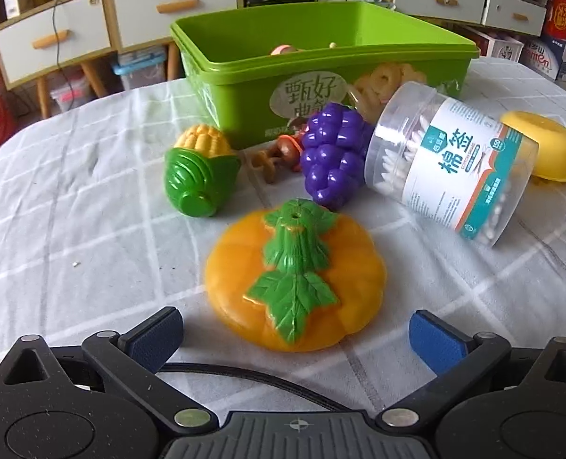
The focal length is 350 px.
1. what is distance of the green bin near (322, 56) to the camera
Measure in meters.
The distance from the camera to the green bin near (322, 56) is 0.208 m.
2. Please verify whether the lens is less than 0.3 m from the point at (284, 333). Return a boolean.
True
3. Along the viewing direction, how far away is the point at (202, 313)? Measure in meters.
The point at (202, 313) is at a depth of 0.154 m.
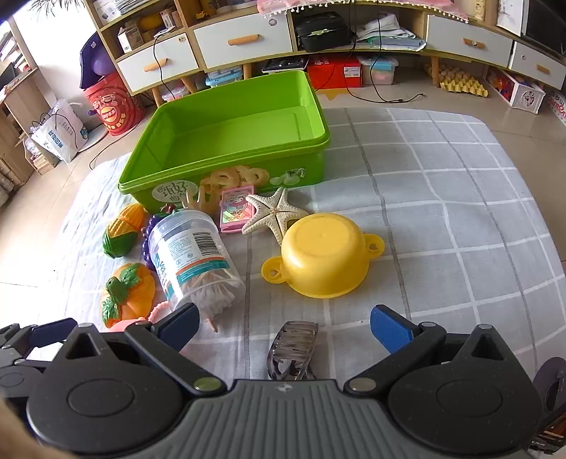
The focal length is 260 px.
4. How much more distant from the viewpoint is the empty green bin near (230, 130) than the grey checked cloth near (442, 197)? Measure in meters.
Along the optical axis, the empty green bin near (230, 130) is offset behind the grey checked cloth near (442, 197) by 0.125 m.
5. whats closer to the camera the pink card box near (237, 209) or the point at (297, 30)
Between the point at (297, 30) and the pink card box near (237, 209), the nearer to the camera turns out to be the pink card box near (237, 209).
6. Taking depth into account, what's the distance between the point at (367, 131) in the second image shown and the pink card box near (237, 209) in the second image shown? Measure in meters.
The distance separating the point at (367, 131) in the second image shown and the pink card box near (237, 209) in the second image shown is roughly 0.213 m.
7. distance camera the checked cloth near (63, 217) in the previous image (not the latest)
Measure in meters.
The distance from the camera to the checked cloth near (63, 217) in the previous image (not the latest) is 0.201 m.
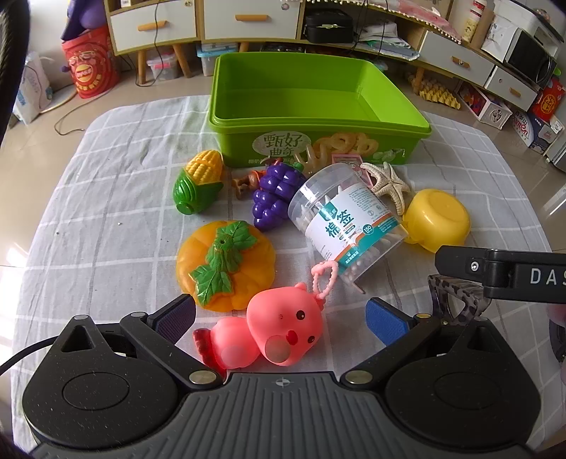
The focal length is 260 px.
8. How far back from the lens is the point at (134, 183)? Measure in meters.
The estimated depth of the point at (134, 183) from the camera is 0.258 m.
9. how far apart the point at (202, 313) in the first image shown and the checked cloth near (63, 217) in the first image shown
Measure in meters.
The straight-line distance between the point at (202, 313) in the first image shown and the checked cloth near (63, 217) in the first image shown is 0.127 m.
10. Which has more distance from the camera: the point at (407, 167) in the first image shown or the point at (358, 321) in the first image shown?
Of the point at (358, 321) in the first image shown and the point at (407, 167) in the first image shown, the one farther from the camera is the point at (407, 167) in the first image shown.
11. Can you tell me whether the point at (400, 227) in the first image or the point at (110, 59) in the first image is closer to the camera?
Of the point at (400, 227) in the first image and the point at (110, 59) in the first image, the lower depth value goes to the point at (400, 227) in the first image.
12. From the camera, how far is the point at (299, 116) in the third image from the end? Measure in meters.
The estimated depth of the point at (299, 116) in the third image from the end from the camera is 0.226 m.
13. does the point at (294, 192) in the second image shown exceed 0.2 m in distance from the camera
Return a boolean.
True
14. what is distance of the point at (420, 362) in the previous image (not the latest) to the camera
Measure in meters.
Along the camera's viewing axis, the point at (420, 362) in the previous image (not the latest) is 0.067 m out.
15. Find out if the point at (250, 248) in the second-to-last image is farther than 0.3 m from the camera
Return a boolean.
False
